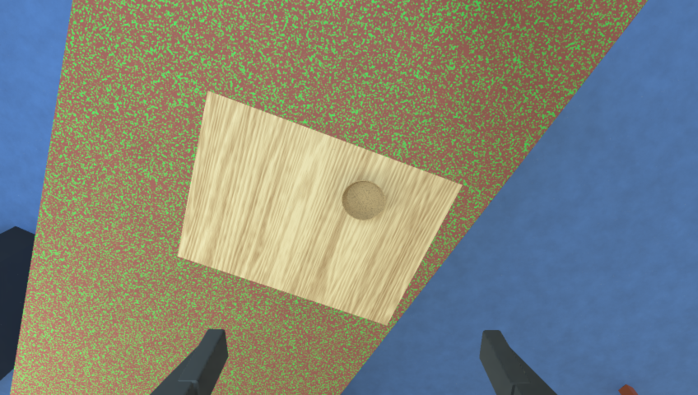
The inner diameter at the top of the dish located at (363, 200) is 6 centimeters.
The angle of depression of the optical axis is 66 degrees.
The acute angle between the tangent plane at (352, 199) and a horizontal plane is 1 degree.
